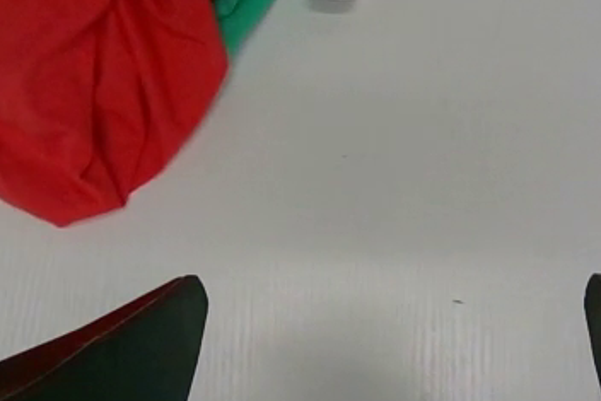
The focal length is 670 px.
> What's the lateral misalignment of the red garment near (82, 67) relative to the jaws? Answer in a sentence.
I need to move sideways to line up with the red garment near (82, 67), and the move is 17.6 cm to the left.
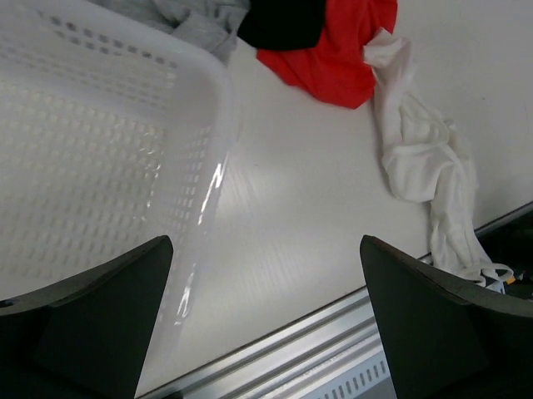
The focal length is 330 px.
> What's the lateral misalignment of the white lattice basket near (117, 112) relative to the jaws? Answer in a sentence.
I need to move sideways to line up with the white lattice basket near (117, 112), and the move is 14.6 cm to the left.
